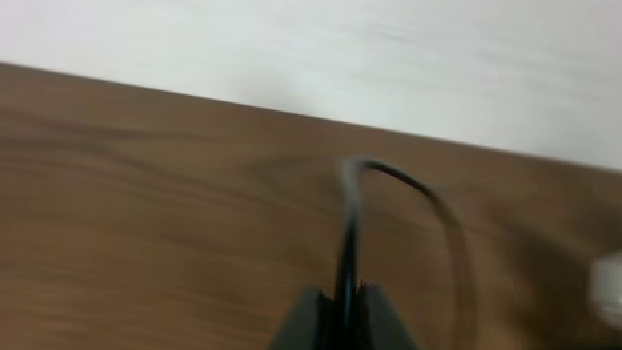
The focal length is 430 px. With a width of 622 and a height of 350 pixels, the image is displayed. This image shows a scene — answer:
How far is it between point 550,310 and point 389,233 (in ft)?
0.601

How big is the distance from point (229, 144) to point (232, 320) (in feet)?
0.704

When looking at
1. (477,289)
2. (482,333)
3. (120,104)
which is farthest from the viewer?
(120,104)

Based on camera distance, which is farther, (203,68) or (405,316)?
(203,68)

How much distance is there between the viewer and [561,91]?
1.544 feet

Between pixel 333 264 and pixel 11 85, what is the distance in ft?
1.528

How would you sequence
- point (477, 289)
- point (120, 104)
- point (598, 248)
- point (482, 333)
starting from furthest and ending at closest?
point (120, 104), point (598, 248), point (477, 289), point (482, 333)

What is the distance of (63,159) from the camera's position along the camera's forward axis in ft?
1.661

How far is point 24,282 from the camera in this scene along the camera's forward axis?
0.420 metres

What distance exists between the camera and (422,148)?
0.556 m

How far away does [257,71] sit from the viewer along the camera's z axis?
1.738ft

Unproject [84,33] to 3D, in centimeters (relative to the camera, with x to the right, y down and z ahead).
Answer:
(-27.1, -17.0, 53.1)

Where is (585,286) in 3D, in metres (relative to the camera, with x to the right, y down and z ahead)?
(0.299, 0.122, 0.452)

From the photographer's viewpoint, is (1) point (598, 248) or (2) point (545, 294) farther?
(1) point (598, 248)

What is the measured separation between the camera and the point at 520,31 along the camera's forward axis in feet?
1.390

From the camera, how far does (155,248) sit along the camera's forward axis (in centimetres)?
44.8

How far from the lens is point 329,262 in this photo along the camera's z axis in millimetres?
451

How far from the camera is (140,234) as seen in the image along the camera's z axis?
457 mm

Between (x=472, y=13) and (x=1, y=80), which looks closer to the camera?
(x=472, y=13)

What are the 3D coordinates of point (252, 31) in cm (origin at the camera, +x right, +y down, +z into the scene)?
(-6.5, -16.2, 48.6)

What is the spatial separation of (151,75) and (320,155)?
0.241 meters

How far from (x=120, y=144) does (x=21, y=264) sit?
16.1 cm

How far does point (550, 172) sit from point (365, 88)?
0.892 ft
